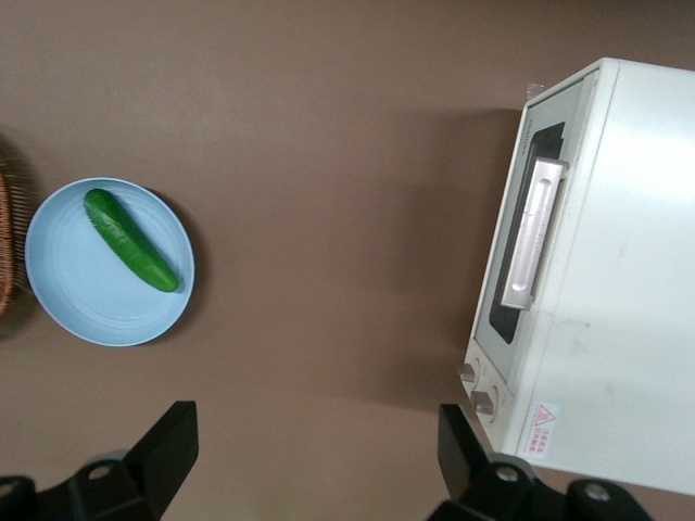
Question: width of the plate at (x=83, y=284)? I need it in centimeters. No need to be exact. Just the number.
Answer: 22

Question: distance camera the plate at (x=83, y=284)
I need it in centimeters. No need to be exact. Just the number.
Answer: 57

